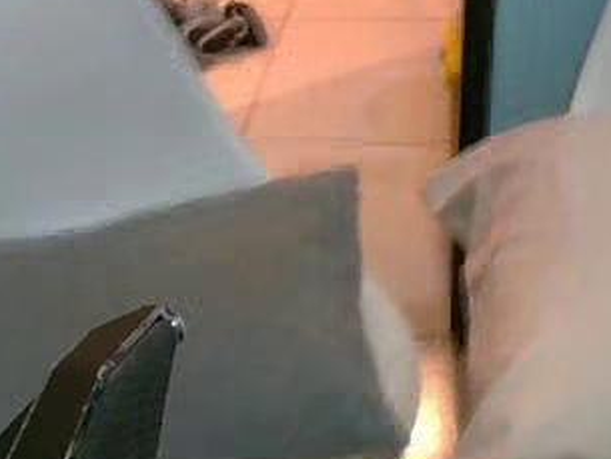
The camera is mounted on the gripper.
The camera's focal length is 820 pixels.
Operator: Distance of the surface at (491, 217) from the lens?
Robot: Roughly 0.625 m
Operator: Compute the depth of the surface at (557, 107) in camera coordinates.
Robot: Roughly 0.871 m
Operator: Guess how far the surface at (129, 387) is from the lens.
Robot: Roughly 0.093 m
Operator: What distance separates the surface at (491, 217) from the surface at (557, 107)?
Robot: Roughly 0.305 m
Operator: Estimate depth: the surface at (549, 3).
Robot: Roughly 0.810 m
